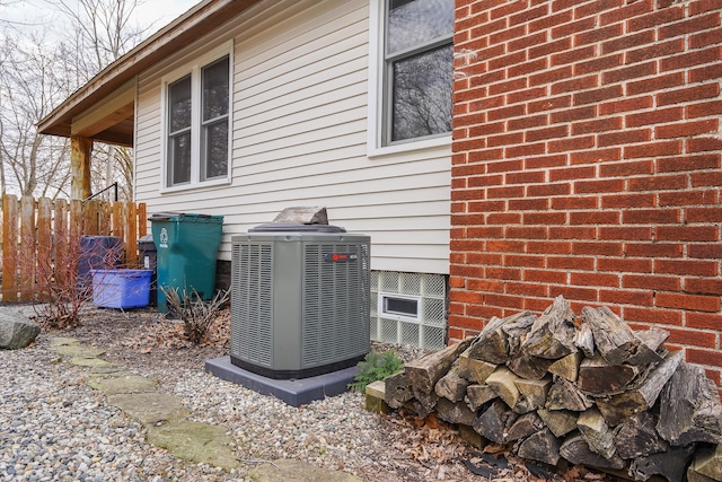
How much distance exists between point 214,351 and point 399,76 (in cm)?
271

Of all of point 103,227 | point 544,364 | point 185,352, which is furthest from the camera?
point 103,227

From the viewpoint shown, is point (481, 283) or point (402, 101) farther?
point (402, 101)

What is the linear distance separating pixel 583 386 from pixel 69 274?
4698mm

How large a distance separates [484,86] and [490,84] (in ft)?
0.12

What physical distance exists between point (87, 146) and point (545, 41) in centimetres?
1018

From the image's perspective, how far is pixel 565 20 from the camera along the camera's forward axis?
2275mm

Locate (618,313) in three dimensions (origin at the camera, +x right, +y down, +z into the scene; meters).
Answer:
(1.13, 0.32, 2.08)

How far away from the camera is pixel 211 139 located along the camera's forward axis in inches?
246

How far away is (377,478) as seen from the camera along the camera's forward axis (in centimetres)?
183

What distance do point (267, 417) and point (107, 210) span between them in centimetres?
561

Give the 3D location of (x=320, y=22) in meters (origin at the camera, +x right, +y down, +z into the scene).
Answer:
(-0.39, -2.11, 4.58)

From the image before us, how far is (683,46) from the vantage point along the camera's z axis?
1931mm

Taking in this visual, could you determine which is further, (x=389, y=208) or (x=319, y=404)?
(x=389, y=208)

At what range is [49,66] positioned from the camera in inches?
642

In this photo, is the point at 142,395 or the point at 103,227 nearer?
the point at 142,395

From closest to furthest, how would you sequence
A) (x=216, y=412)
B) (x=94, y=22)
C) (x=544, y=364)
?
(x=544, y=364), (x=216, y=412), (x=94, y=22)

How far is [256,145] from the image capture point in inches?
211

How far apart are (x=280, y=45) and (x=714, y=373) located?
4.72m

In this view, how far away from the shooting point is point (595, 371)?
159cm

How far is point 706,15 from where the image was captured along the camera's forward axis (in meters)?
1.88

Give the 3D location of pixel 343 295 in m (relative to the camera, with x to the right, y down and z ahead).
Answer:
(-0.11, 0.33, 2.92)

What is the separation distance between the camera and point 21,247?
588 cm
